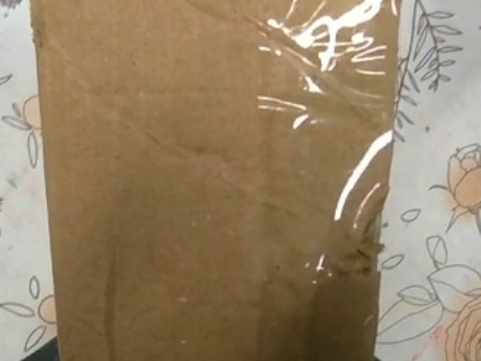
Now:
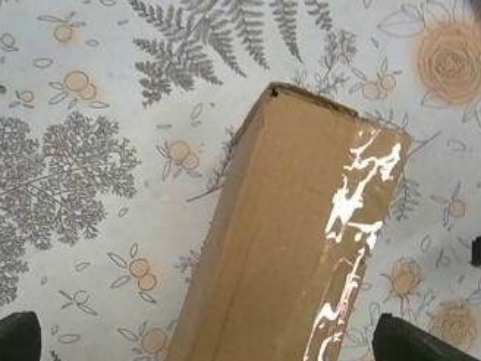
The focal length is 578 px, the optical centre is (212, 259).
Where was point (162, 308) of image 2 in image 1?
hidden
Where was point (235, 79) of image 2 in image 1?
out of view
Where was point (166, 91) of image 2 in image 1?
out of view
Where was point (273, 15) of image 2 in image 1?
out of view
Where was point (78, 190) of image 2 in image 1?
out of view
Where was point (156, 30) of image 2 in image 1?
out of view
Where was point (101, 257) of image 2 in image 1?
out of view
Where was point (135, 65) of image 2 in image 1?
out of view
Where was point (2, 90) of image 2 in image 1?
out of view
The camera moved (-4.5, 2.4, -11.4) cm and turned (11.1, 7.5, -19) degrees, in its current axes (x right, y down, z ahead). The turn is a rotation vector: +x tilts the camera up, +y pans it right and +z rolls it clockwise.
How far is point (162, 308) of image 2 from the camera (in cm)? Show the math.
In image 1: hidden, so can't triangulate
Depth by eye ≈ 28.5 cm
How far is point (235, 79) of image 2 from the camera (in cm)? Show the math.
In image 1: out of view, so can't triangulate
Depth by eye ≈ 28.9 cm
